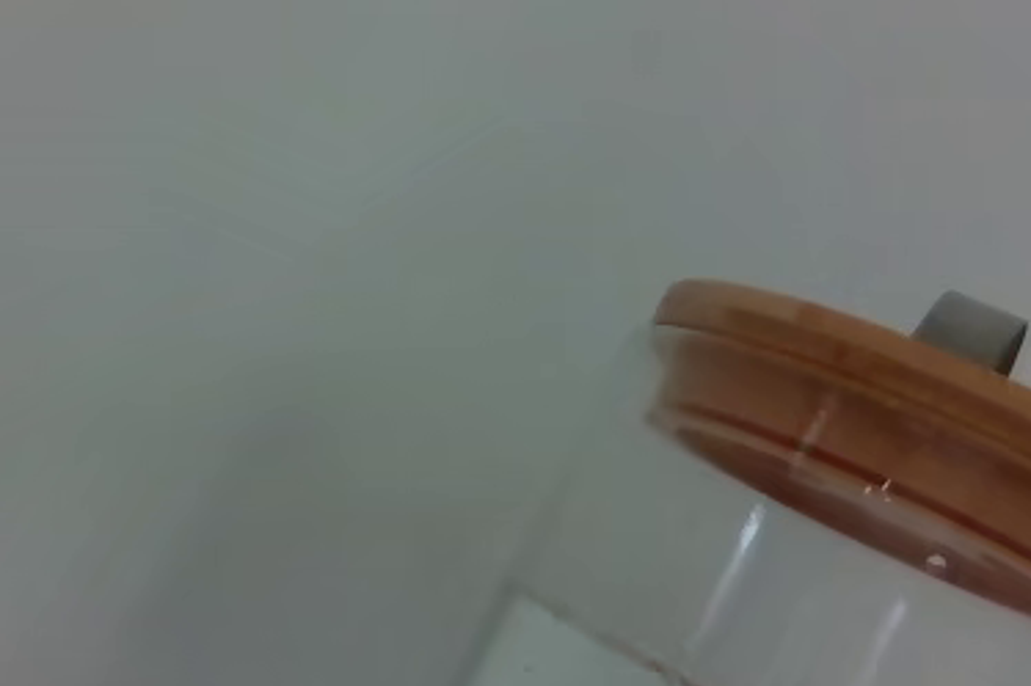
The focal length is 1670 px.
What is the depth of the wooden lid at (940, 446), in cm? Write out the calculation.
Actual span ≈ 4.5 cm
Edge pixels: (891, 554), (982, 359)
Span in pixels = √((982 − 891)² + (554 − 359)²) = 215 px
Distance = focal length × actual span ÷ span in pixels = 1670 × 4.5 ÷ 215 = 35.0 cm
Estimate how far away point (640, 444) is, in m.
0.410
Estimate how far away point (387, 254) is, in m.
0.518
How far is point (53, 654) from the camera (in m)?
0.507
